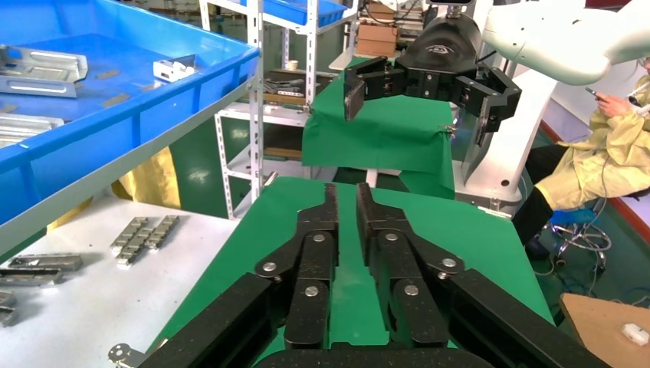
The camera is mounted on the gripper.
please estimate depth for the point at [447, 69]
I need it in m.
0.313 m
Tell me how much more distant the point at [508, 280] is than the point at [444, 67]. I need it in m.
0.214 m
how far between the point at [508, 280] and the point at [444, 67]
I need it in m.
0.383 m
